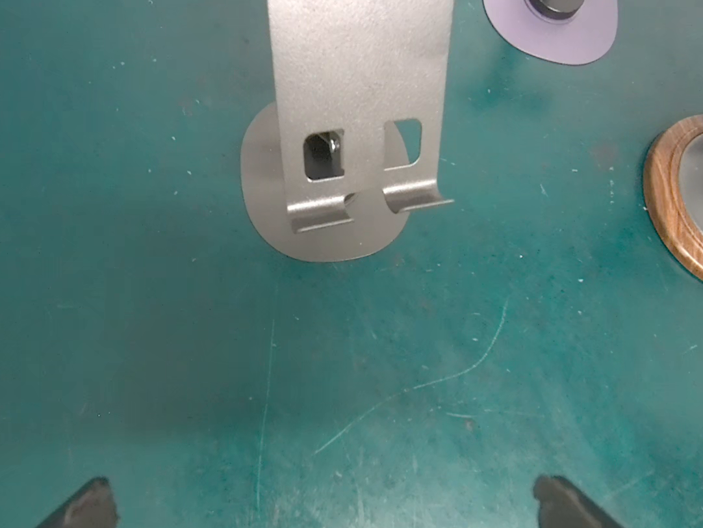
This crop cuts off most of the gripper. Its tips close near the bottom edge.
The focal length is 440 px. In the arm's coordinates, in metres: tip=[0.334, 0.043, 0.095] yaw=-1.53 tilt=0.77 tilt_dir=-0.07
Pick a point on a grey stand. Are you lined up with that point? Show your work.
Grey stand: pixel (360, 19)
Going straight down, the gripper lands at: (297, 462)
Gap right in the image: about 0.011 m
Gap up in the image: about 0.124 m
Image right, in the arm's axes = (cos(yaw), sin(yaw)) = (cos(-1.53), sin(-1.53)) = (0.041, -0.999)
Image up, in the arm's axes = (-sin(yaw), cos(yaw)) = (0.999, 0.041)
Move = gap right * image right + gap up * image up = 0.011 * (0.041, -0.999) + 0.124 * (0.999, 0.041) = (0.124, -0.006) m
New position = tip + move = (0.334, 0.043) + (0.124, -0.006) = (0.458, 0.037) m
Distance to move = sqrt(0.124^2 + (-0.006)^2) = 0.124 m
Lined up (within 0.02 m)? 0.124 >= 0.02, so no
